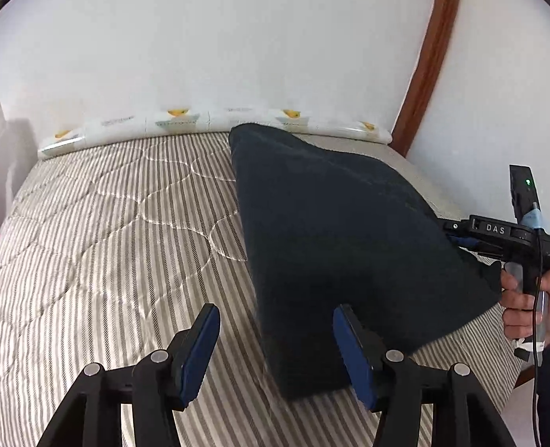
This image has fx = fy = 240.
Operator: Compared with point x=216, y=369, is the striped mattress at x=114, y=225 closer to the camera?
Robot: No.
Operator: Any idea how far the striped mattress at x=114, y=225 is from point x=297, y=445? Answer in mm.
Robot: About 269 mm apart.
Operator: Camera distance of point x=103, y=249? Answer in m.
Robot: Depth: 0.200 m.
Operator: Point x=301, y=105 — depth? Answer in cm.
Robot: I'd say 53.5 cm.
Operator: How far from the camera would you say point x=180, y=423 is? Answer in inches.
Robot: Somewhere near 4.3 in.
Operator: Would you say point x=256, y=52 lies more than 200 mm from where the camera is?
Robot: Yes.
